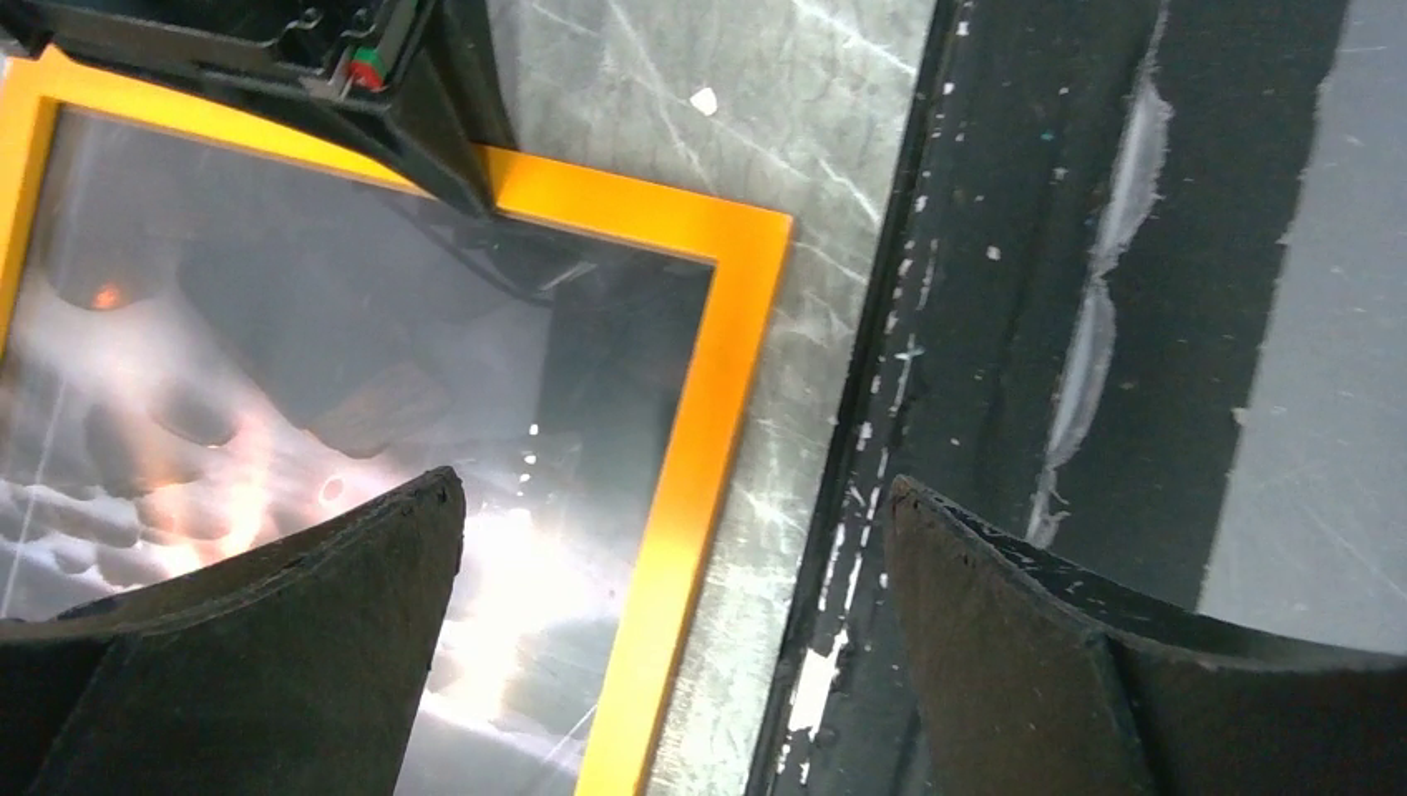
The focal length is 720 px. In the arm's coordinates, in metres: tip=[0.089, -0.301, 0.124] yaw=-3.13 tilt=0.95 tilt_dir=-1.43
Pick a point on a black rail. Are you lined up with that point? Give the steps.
Black rail: pixel (996, 332)
Spot straight below the gripper: (737, 468)
Gap right in the picture: about 0.088 m
Gap up in the picture: about 0.047 m
Picture right, in the arm's axes = (cos(yaw), sin(yaw)) = (cos(-3.13), sin(-3.13)) = (-1.000, -0.012)
Picture up, in the arm's axes = (-sin(yaw), cos(yaw)) = (0.012, -1.000)
Move = gap right * picture right + gap up * picture up = 0.088 * (-1.000, -0.012) + 0.047 * (0.012, -1.000) = (-0.087, -0.048) m
New position = tip + move = (0.089, -0.301) + (-0.087, -0.048) = (0.002, -0.349) m
Distance to move = sqrt((-0.087)^2 + (-0.048)^2) = 0.099 m
Lined up (within 0.02 m)? 0.099 >= 0.02, so no
